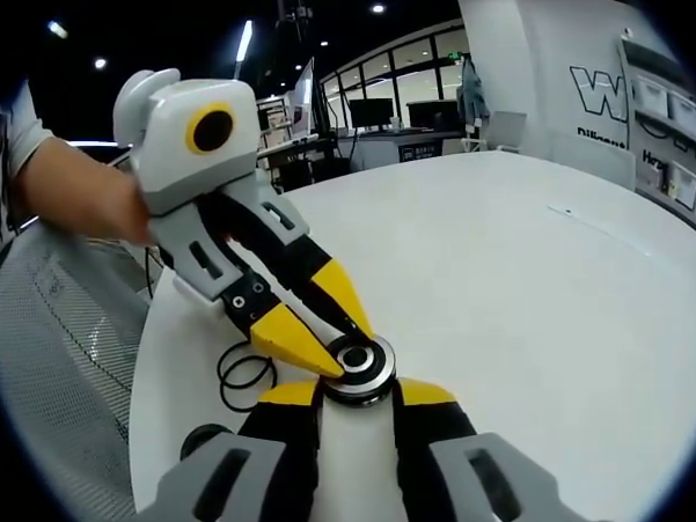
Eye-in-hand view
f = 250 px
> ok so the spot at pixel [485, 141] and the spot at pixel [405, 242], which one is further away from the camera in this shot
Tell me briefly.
The spot at pixel [485, 141], I'd say.
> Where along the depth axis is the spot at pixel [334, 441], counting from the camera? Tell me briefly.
Looks like 99 millimetres.
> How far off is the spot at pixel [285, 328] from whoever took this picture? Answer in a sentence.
That's 107 millimetres.
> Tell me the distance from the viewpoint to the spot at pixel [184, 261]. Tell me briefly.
Somewhere near 101 millimetres.
